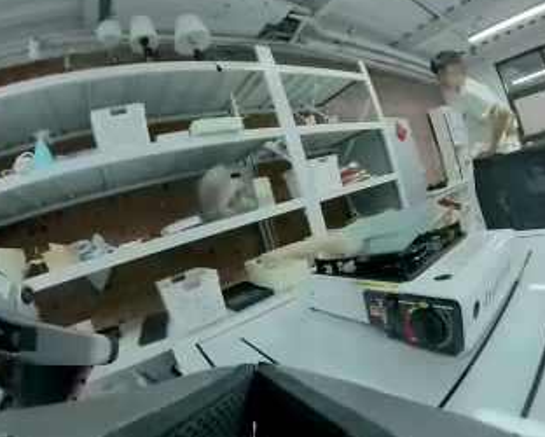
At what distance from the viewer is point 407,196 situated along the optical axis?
2171mm

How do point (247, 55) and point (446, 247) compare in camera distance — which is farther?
point (247, 55)

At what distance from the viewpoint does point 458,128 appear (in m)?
3.918

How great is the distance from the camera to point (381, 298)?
324 millimetres

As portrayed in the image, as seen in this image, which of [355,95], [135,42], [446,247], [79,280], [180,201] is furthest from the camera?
[355,95]

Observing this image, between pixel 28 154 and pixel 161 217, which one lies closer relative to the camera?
pixel 28 154

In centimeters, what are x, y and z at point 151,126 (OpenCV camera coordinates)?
(-83.9, -64.7, 169.0)

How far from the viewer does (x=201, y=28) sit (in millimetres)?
1298

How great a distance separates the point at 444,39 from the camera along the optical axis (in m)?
3.394

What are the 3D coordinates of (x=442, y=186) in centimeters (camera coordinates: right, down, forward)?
(210.4, -41.0, 297.2)

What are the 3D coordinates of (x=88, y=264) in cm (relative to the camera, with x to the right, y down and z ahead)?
(-75.2, 18.6, 93.3)

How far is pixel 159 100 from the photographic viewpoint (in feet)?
4.870

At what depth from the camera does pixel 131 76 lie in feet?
3.646

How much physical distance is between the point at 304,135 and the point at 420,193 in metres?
1.418

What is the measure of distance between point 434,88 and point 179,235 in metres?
5.612

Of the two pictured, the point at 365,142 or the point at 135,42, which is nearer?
the point at 135,42

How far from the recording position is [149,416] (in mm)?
62

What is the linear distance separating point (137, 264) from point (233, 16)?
2.023 metres

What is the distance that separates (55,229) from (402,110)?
433.8cm

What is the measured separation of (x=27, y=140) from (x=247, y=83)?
57.32 inches

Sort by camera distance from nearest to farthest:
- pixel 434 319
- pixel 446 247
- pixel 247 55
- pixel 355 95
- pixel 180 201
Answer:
pixel 434 319 < pixel 446 247 < pixel 180 201 < pixel 247 55 < pixel 355 95

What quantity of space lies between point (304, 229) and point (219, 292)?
125.3cm

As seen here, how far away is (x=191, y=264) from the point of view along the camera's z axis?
1.769 m
